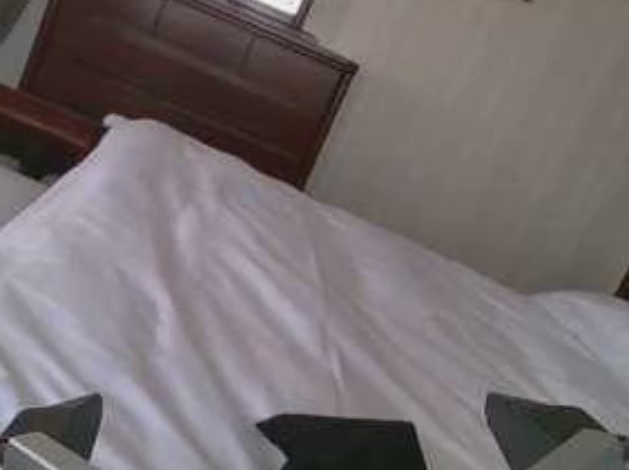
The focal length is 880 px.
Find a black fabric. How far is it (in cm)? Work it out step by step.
Pixel: (328, 451)
Edges: (282, 451), (420, 451)
Apparent span = 420 - 282 = 138 px
Real span ≈ 11.6 cm
Depth = focal length × real span / apparent span = 880 × 11.6 / 138 = 74.0 cm
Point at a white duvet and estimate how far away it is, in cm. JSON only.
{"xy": [177, 284], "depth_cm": 103.2}
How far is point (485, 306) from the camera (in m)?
1.593
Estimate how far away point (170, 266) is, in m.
1.082
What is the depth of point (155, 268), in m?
1.047
